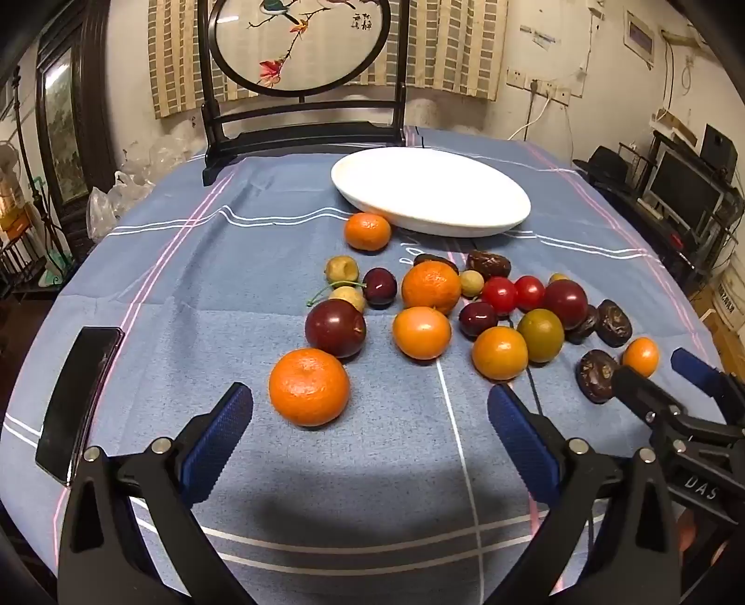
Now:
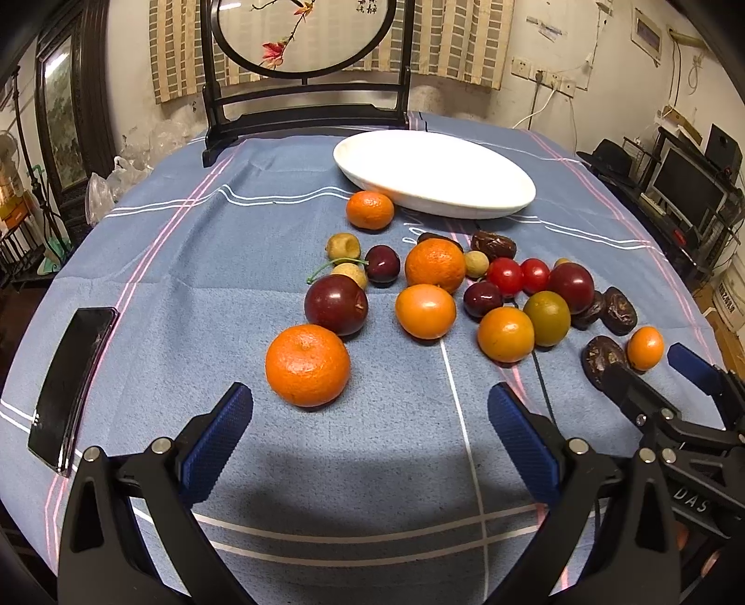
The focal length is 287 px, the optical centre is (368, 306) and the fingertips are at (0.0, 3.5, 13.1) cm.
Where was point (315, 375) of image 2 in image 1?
[316, 397]
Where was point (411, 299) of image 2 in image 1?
[408, 321]
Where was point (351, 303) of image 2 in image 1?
[349, 326]
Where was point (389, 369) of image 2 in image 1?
[388, 389]
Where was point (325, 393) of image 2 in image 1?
[326, 413]
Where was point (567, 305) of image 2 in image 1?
[560, 322]
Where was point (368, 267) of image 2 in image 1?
[366, 289]
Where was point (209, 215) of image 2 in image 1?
[210, 237]
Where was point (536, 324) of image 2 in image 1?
[529, 342]
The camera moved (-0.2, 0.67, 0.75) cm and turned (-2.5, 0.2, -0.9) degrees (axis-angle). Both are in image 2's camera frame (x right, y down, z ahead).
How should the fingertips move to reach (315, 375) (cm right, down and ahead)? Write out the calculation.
In image 1: (316, 397)
Lens distortion: small
With the camera's turn undone = (316, 397) rotated by (2.5, -0.2, 0.9) degrees = (314, 383)
Shift in y = 383 − 375 = 8 px, too small to triangulate
Estimated depth ≈ 13.1 cm
Right of the camera ≈ -2.5 cm
Down from the camera ≈ 3.3 cm
Offset = (right, down, depth) − fingertips = (-2.5, 3.3, 13.1) − (0.0, 3.5, 13.1) = (-2.5, -0.2, 0.0) cm
Between the fingers? maybe
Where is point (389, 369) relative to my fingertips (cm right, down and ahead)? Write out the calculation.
In image 1: (388, 389)
Lens distortion: small
With the camera's turn undone = (388, 389) rotated by (2.5, -0.2, 0.9) degrees = (386, 376)
Shift in y = 376 − 369 = 7 px, too small to triangulate
Estimated depth ≈ 16.7 cm
Right of the camera = (x − centre x) × depth / focal length = (389 − 368) × 16.7 / 287 = 1.2 cm
Down from the camera = (y − centre y) × depth / focal length = (369 − 306) × 16.7 / 287 = 3.7 cm
Offset = (right, down, depth) − fingertips = (1.2, 3.7, 16.7) − (0.0, 3.5, 13.1) = (1.2, 0.2, 3.6) cm
Between the fingers? no
